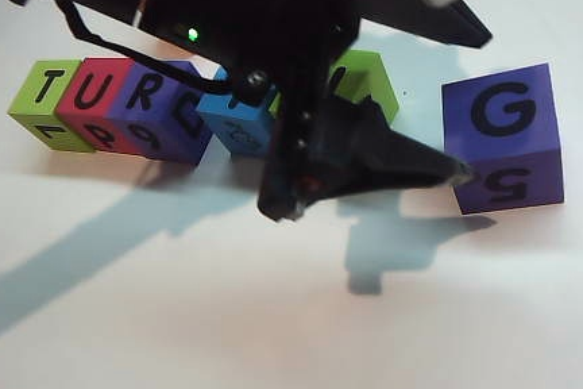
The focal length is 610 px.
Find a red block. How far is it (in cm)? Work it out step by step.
Location: (95, 87)
Edges: (91, 58), (100, 151)
Apparent span = √((100 - 91)² + (151 - 58)²) = 93 px
Actual span ≈ 6.8 cm
Depth = focal length × actual span / apparent span = 610 × 6.8 / 93 = 44.6 cm
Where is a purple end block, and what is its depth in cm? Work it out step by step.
Location: (154, 114)
Edges: (118, 97), (206, 141)
Apparent span = √((206 - 118)² + (141 - 97)²) = 98 px
Actual span ≈ 6.6 cm
Depth = focal length × actual span / apparent span = 610 × 6.6 / 98 = 41.1 cm
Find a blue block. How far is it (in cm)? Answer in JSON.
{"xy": [242, 126], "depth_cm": 37.5}
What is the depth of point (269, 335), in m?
0.347
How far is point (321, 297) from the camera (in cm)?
34.5
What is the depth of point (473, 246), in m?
0.323
